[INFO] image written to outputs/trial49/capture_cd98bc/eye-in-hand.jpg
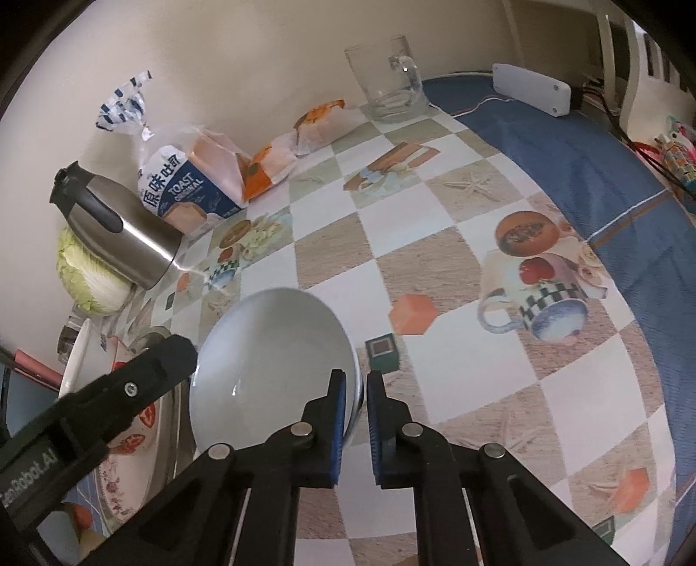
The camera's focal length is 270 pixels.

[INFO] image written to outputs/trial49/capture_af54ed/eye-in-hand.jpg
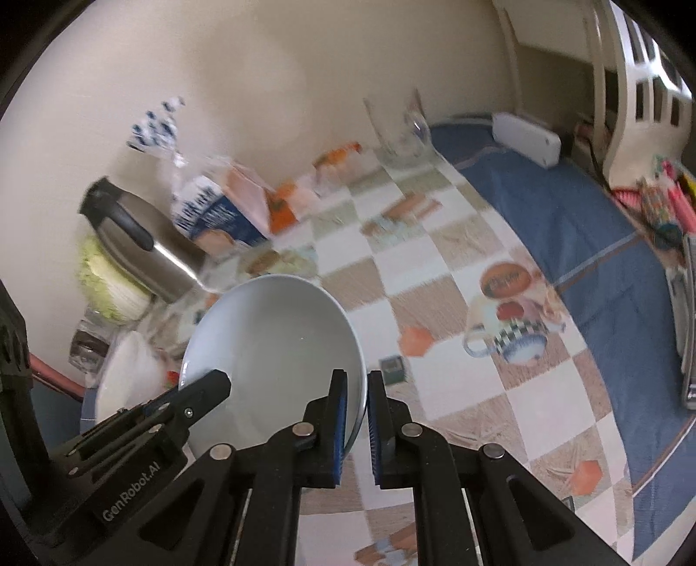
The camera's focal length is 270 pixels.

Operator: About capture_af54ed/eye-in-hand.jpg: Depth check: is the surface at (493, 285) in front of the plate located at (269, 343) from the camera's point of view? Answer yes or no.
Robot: No.
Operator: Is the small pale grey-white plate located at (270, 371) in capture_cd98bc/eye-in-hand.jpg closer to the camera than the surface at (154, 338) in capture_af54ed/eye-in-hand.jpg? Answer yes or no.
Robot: Yes.
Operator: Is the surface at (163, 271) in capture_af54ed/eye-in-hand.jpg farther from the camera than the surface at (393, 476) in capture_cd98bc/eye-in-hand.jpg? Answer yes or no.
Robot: Yes.
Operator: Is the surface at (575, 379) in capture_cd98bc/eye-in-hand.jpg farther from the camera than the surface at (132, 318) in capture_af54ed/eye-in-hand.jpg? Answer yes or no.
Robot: No.
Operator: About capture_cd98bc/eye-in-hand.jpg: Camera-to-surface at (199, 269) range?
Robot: 310 millimeters.
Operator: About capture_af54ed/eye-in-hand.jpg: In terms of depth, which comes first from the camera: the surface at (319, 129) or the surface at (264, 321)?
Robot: The surface at (264, 321).
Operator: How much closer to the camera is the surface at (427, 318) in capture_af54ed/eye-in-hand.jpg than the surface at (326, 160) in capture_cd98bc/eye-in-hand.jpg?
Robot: 65 millimeters.
